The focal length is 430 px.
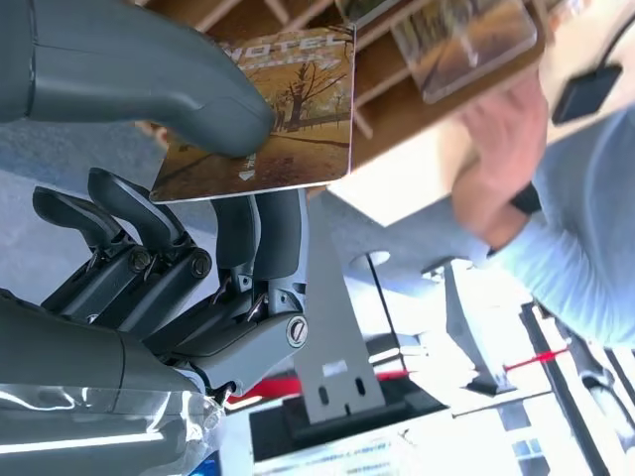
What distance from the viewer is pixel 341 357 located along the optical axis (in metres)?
1.014

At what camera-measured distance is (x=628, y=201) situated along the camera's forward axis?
0.621 meters

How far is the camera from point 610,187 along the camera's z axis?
0.638 metres

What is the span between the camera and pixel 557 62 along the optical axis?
405 mm

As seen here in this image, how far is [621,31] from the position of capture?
15.42 inches

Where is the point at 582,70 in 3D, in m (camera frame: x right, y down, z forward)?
(0.257, -0.162, 0.423)

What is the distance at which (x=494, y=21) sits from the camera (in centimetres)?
18.8

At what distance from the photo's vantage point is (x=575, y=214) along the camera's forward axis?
0.640 m

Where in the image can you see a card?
(310, 139)

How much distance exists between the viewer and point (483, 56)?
0.189 metres
